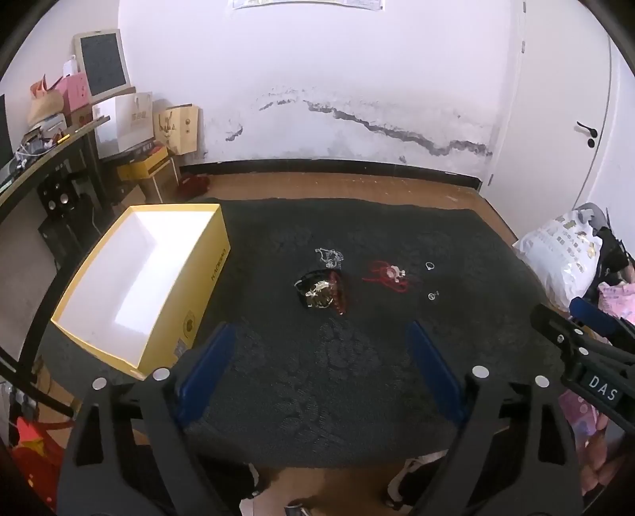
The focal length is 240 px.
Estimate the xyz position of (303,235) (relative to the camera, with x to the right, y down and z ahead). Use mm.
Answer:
(-34, -44, 508)

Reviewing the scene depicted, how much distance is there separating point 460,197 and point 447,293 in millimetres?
1551

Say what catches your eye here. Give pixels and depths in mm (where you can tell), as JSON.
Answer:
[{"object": "dark red bead bracelet", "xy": [339, 294]}, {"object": "pale charm", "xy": [396, 272], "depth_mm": 440}, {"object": "silver chain", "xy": [328, 256]}, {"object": "dark cloth", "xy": [357, 377], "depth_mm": 301}, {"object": "open yellow box", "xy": [139, 278], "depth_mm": 392}, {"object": "gold-faced watch", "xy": [318, 299], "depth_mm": 365}]

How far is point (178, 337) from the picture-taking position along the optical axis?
0.275 metres

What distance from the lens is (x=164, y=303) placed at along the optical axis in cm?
24.5

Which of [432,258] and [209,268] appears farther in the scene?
[432,258]

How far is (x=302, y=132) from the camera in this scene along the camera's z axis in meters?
1.499

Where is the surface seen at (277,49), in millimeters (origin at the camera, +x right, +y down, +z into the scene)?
(-260, -1289, 1082)

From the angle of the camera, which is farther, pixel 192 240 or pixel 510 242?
pixel 510 242

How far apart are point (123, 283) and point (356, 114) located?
158.8 centimetres

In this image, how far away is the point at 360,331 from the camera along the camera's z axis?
35.5cm

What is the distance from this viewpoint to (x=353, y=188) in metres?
1.561

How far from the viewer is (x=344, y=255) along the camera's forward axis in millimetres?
472

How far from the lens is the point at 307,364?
314mm

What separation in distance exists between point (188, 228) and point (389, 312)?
16.25 inches

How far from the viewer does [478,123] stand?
4.467ft

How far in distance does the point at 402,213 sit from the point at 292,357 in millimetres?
448
